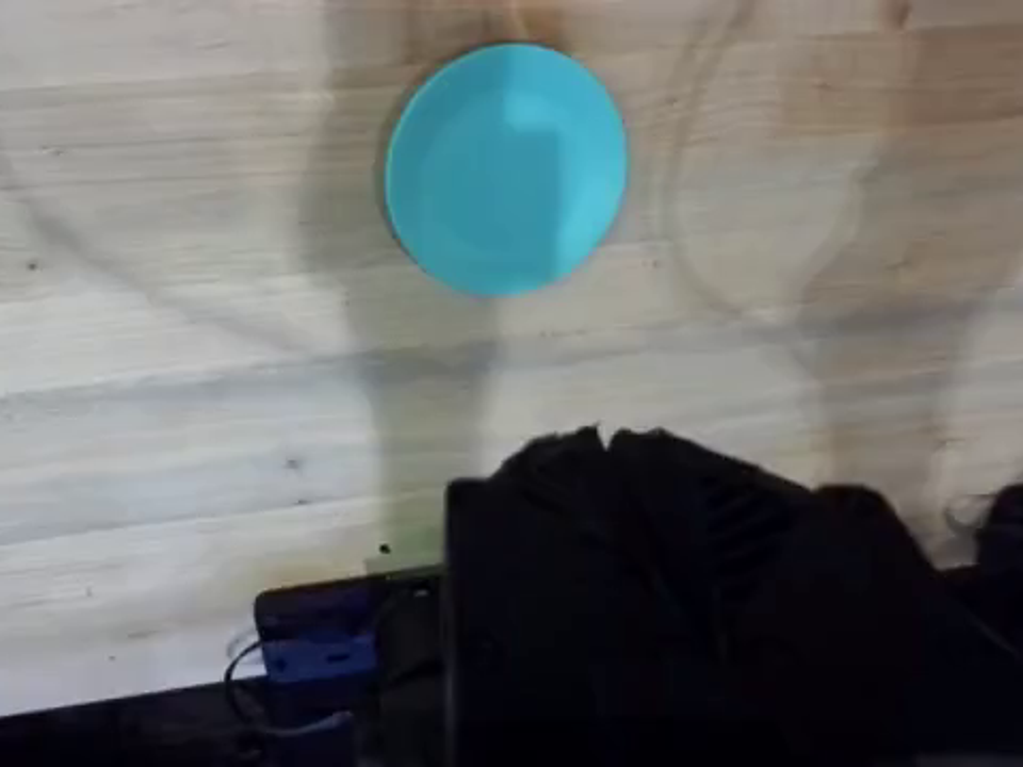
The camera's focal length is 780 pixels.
Operator: Is the turquoise plate's width bigger than 21 centimeters?
Robot: Nope
Operator: What's the distance to the turquoise plate from the camera position, in centimeters? Round it.
Robot: 36 centimeters
